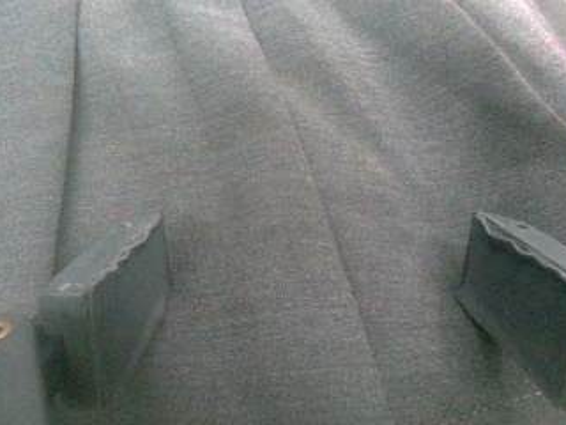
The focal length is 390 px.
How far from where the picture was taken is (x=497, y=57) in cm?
13.5

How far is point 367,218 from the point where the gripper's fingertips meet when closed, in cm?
1.7

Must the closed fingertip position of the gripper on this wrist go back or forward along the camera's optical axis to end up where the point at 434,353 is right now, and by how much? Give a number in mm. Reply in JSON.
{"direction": "back", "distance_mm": 23}

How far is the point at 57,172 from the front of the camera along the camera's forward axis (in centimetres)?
11.8

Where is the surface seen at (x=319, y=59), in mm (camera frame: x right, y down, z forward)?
(15, -63, 159)

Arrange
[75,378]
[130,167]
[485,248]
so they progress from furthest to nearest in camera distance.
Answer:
[130,167], [485,248], [75,378]

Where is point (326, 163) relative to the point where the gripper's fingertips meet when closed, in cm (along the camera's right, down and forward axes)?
(0.5, -2.4, 1.1)

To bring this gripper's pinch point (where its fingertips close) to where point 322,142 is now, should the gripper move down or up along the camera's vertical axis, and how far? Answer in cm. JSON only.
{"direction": "up", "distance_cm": 3.2}

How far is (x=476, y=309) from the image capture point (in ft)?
0.297

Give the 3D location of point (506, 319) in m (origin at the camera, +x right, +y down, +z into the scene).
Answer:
(0.047, 0.023, 0.081)

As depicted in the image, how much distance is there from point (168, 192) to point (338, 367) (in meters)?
0.070

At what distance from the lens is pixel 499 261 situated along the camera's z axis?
0.083m

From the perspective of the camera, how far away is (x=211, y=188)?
0.116 meters

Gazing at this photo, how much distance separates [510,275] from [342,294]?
0.037 metres

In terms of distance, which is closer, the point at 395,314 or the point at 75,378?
the point at 75,378

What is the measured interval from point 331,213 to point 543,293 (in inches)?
2.14

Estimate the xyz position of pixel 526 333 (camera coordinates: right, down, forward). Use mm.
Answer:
(48, 24, 76)

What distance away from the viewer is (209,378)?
0.087 metres

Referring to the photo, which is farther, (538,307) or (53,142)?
(53,142)

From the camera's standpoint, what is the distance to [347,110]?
0.142m

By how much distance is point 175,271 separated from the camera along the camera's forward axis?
100 mm

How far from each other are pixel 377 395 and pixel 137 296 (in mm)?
56

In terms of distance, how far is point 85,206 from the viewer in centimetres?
11.5

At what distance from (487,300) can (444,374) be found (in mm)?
19

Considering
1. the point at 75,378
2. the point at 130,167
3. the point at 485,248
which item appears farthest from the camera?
the point at 130,167

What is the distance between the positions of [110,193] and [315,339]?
0.249 ft

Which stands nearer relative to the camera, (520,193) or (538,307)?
(538,307)
